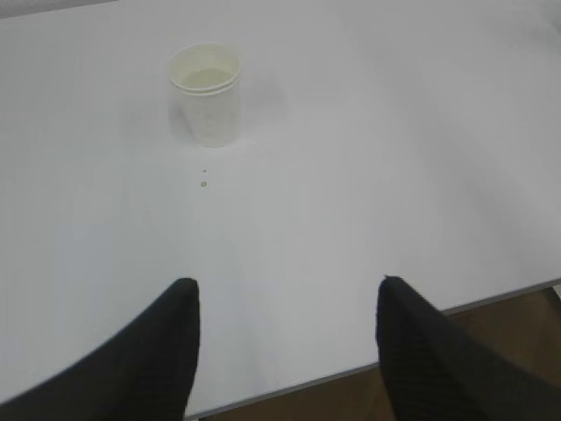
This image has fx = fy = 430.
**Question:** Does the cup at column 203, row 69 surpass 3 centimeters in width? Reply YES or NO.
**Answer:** YES

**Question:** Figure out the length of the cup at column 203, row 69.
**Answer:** 10.5 centimeters

